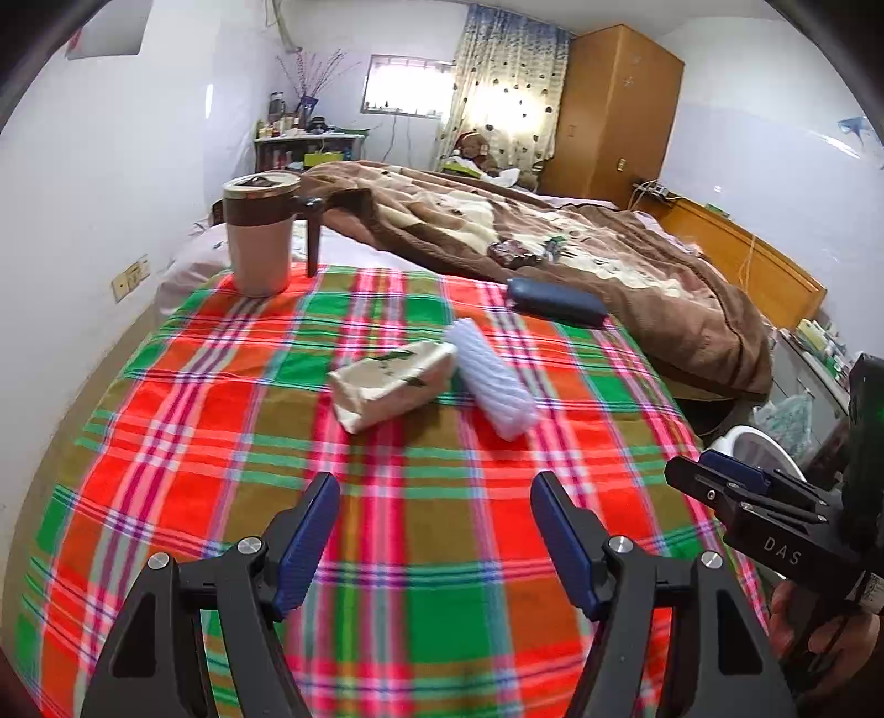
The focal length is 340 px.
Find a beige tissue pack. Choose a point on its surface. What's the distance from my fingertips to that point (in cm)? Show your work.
Where the fingertips would meet: at (436, 476), depth ≈ 13.1 cm
Beige tissue pack: at (388, 385), depth ≈ 21.6 cm
Ahead = object depth - fingertip depth = 21.6 - 13.1 = 8.5 cm
Right of the fingertips ≈ -3.1 cm
Down from the fingertips ≈ -3.6 cm
Total distance = √(ahead² + right² + down²) = √(8.5² + (-3.1)² + (-3.6)²) = 9.7 cm
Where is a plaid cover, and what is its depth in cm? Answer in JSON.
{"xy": [437, 607], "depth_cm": 14.8}
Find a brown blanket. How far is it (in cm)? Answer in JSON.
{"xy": [695, 325], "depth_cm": 69.6}
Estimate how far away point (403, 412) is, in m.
0.240
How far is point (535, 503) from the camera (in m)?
0.111
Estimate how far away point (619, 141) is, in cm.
144.3
